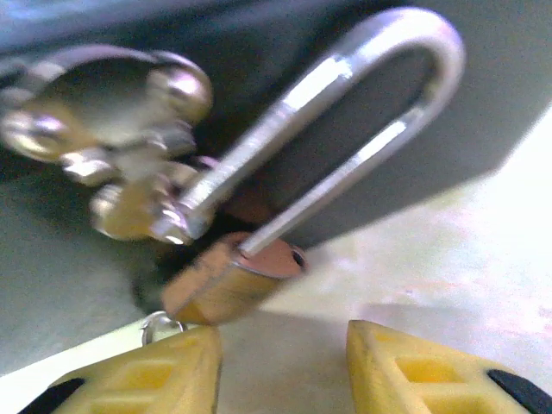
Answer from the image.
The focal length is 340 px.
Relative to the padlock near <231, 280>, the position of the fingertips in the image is lower.
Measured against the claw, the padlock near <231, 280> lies left.
